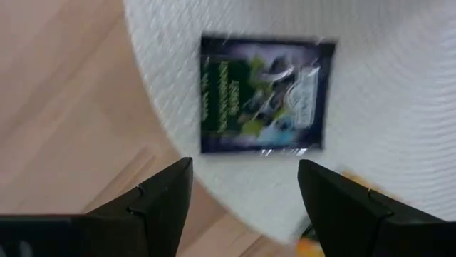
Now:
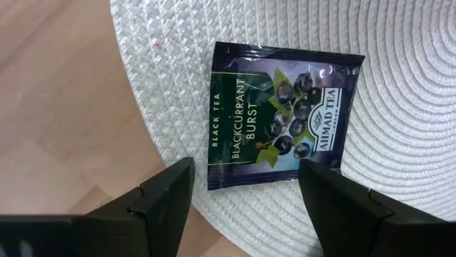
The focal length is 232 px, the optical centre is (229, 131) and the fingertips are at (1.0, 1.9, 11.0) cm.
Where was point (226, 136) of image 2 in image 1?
[214, 111]
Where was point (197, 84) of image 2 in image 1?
[191, 67]
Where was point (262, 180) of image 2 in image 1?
[248, 148]
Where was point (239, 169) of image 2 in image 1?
[227, 139]
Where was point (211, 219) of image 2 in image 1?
[207, 184]
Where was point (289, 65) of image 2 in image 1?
[267, 50]
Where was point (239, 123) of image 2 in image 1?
[224, 100]
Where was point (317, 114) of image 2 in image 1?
[294, 92]
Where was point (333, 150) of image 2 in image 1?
[313, 125]
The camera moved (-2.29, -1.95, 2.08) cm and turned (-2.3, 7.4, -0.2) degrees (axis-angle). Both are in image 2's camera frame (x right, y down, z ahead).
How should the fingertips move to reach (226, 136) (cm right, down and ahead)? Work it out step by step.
Same point in image 1: (214, 111)
Lens distortion: small
Corrected for the turn = (214, 111) rotated by (2.3, -7.4, 0.2) degrees = (183, 101)
Shift in x = 183 − 226 = -43 px
Pixels from centre = 183 − 229 = -46 px
Depth = (focal length × move right − pixels from centre × move ahead) ÷ shift = (232 × (-2.29) − (-46) × 2.08) ÷ (-43) = (-531.28 − (-95.68)) ÷ (-43) = -435.6 ÷ (-43) = 10.1 cm
Right of the camera = (x − centre x) × depth ÷ focal length = (226 − 229) × 10.1 ÷ 232 = -0.1 cm
Down from the camera = (y − centre y) × depth ÷ focal length = (136 − 131) × 10.1 ÷ 232 = 0.2 cm
From the fingertips = (right, down, depth) − fingertips = (-0.1, 0.2, 10.1) − (1.0, 1.9, 11.0) = (-1.1, -1.7, -0.9) cm
Is that point where the fingertips would close? no
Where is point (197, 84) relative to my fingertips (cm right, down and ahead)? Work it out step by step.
Same point in image 1: (191, 67)
Lens distortion: small
Corrected for the turn = (191, 67) rotated by (2.3, -7.4, 0.2) degrees = (159, 55)
Shift in x = 159 − 197 = -38 px
Pixels from centre = 159 − 229 = -70 px
Depth = (focal length × move right − pixels from centre × move ahead) ÷ shift = (232 × (-2.29) − (-70) × 2.08) ÷ (-38) = (-531.28 − (-145.6)) ÷ (-38) = -385.68 ÷ (-38) = 10.1 cm
Right of the camera = (x − centre x) × depth ÷ focal length = (197 − 229) × 10.1 ÷ 232 = -1.4 cm
Down from the camera = (y − centre y) × depth ÷ focal length = (84 − 131) × 10.1 ÷ 232 = -2.0 cm
From the fingertips = (right, down, depth) − fingertips = (-1.4, -2.0, 10.1) − (1.0, 1.9, 11.0) = (-2.4, -3.9, -0.9) cm
Is that point where the fingertips would close? no
